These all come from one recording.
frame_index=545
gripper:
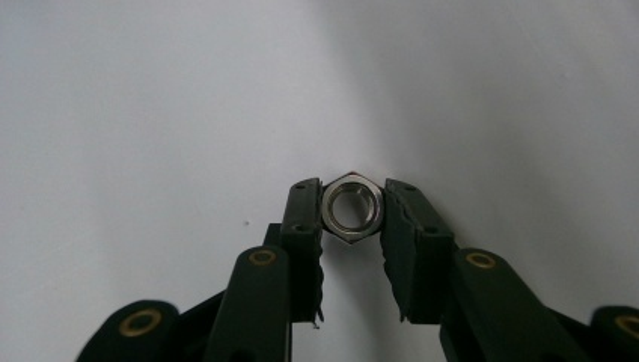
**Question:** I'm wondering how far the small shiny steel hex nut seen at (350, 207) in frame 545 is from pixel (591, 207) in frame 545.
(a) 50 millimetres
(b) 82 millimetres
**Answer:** (b)

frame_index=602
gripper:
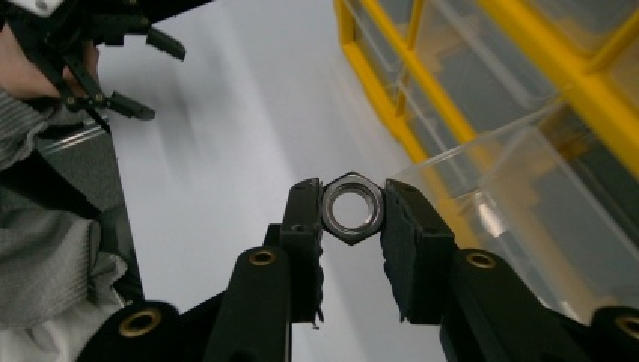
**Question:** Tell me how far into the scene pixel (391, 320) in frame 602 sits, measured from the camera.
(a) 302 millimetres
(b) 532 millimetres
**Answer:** (a)

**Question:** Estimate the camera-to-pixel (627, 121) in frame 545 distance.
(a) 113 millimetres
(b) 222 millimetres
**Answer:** (a)

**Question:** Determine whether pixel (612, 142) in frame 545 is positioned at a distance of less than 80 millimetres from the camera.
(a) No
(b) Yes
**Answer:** (a)

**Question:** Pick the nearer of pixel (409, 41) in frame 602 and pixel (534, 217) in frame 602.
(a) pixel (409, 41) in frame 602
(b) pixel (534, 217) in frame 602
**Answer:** (b)

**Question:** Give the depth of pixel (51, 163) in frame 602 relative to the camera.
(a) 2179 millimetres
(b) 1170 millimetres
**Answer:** (b)

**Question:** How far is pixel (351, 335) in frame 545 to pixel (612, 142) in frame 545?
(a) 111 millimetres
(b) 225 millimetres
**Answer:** (a)

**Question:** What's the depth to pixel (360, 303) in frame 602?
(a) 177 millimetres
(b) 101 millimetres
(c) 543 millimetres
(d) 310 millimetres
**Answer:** (d)

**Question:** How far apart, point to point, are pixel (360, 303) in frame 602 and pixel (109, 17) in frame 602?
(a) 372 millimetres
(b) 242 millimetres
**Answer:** (a)

